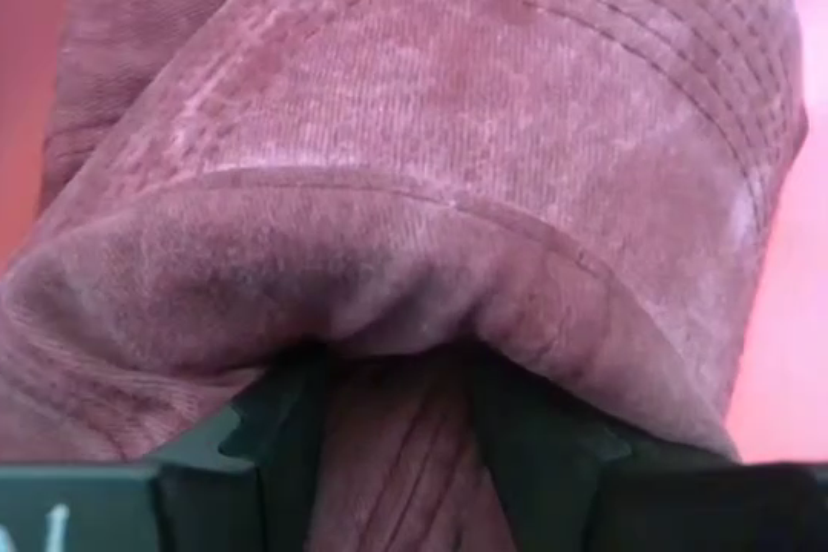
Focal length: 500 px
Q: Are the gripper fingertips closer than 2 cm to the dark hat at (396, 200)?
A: No.
